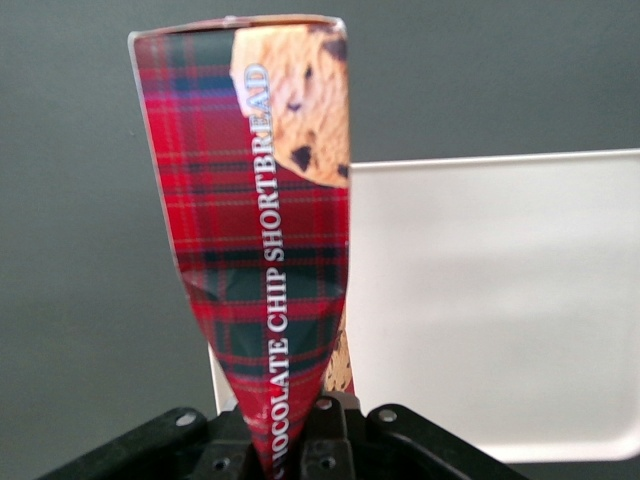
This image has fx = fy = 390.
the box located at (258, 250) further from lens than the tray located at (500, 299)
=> no
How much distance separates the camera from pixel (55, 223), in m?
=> About 0.32 m from the camera.
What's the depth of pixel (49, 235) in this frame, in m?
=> 0.32 m, roughly.
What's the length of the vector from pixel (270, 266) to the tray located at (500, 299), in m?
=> It comes to 0.31 m.
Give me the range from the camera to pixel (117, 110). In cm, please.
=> The camera is 30 cm from pixel (117, 110).
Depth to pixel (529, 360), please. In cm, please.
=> Its depth is about 35 cm.
